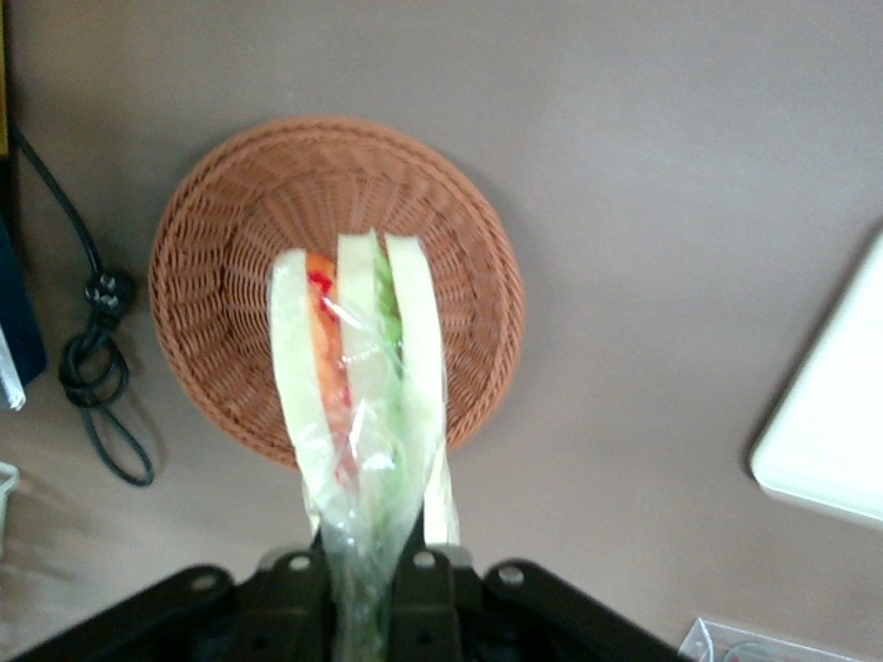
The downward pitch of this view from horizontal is 71°.
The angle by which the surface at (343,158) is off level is 55°.
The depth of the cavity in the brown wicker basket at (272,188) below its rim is 1.7 inches.
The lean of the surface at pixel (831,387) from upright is 88°.
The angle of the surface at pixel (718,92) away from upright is 90°.
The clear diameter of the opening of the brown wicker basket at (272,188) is 10.4 inches.
